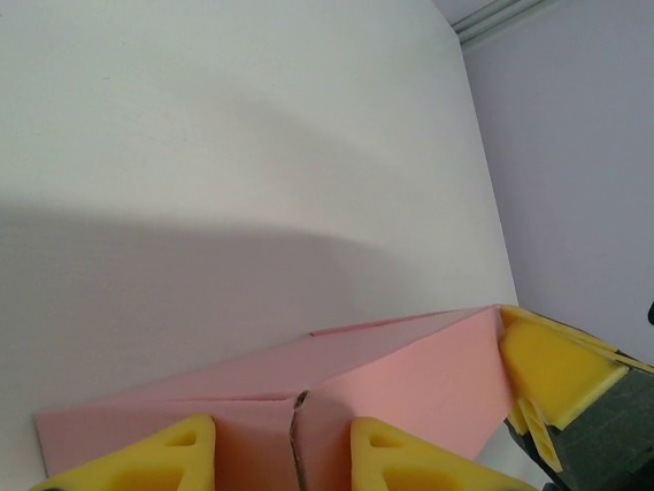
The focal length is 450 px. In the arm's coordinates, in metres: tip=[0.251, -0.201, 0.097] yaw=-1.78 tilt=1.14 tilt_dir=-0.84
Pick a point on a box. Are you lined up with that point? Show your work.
Box: pixel (402, 368)
Spot straight below the gripper: (291, 443)
Gap right in the image: about 0.041 m
Gap up in the image: about 0.020 m
Image right, in the arm's axes = (cos(yaw), sin(yaw)) = (cos(-1.78), sin(-1.78)) = (-0.208, -0.978)
Image up, in the arm's axes = (-sin(yaw), cos(yaw)) = (0.978, -0.208)
Move = gap right * image right + gap up * image up = 0.041 * (-0.208, -0.978) + 0.020 * (0.978, -0.208) = (0.011, -0.044) m
Goal = tip + move = (0.251, -0.201) + (0.011, -0.044) = (0.262, -0.245) m
Length of the move = sqrt(0.011^2 + (-0.044)^2) = 0.045 m
Lined up (within 0.02 m)? 0.045 >= 0.02, so no
